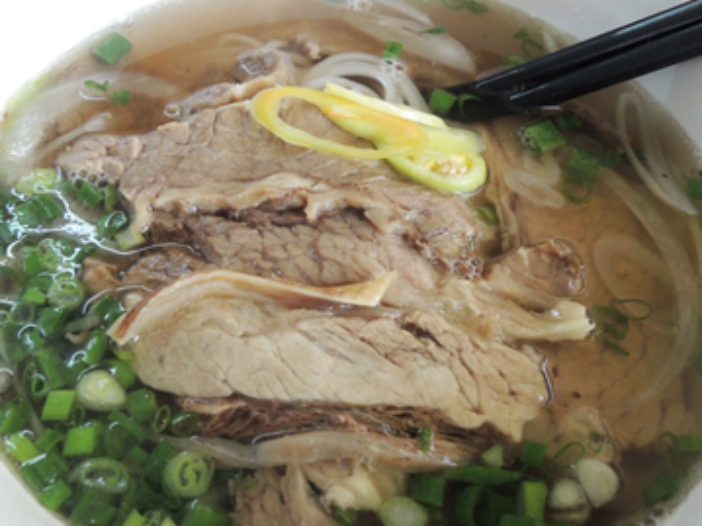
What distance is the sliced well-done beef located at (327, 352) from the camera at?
21.5 centimetres
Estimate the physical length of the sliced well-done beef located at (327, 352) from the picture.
8.8 centimetres
